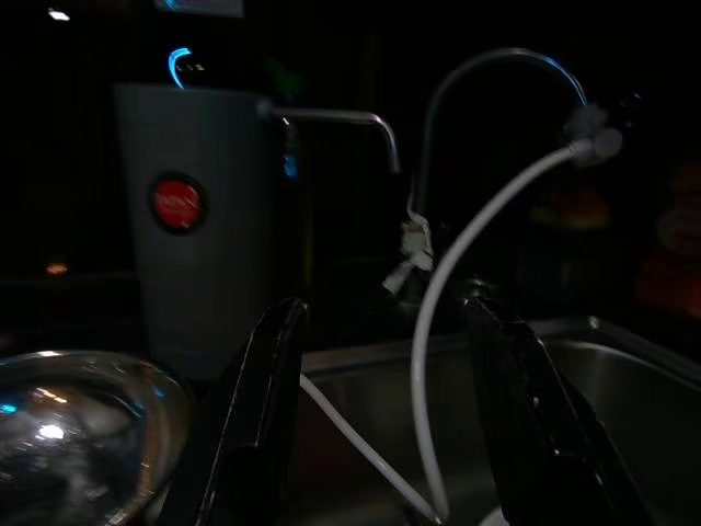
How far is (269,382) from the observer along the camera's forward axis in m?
0.073

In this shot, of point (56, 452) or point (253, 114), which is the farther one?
point (253, 114)

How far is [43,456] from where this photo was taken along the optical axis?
0.216 meters

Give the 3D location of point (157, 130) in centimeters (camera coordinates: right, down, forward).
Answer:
(-13.6, -8.8, 31.3)

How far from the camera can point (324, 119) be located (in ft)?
1.055

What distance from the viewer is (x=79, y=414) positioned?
0.761ft

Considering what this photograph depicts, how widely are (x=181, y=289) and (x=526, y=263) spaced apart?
45.8 cm

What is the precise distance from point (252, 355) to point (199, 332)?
1.002 ft

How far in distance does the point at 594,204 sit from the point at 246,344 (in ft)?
1.967

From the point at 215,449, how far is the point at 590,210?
0.604 meters

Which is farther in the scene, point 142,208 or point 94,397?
point 142,208

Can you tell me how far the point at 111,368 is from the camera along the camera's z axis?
0.805 feet

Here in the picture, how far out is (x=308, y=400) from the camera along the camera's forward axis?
1.375ft

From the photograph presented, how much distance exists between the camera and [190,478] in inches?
2.42

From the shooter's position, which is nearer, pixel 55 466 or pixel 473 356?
pixel 473 356

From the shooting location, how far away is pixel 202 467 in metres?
0.062

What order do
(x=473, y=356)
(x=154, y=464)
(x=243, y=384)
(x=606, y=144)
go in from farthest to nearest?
1. (x=606, y=144)
2. (x=154, y=464)
3. (x=473, y=356)
4. (x=243, y=384)

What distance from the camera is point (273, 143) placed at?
1.197 ft

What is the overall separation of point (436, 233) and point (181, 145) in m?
0.284

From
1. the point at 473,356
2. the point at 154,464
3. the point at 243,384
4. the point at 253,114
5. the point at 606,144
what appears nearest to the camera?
the point at 243,384

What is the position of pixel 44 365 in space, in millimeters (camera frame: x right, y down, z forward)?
(-165, 58, 239)

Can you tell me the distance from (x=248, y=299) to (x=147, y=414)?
0.510 ft

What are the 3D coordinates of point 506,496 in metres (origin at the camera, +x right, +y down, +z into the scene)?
(0.026, 0.041, 0.076)
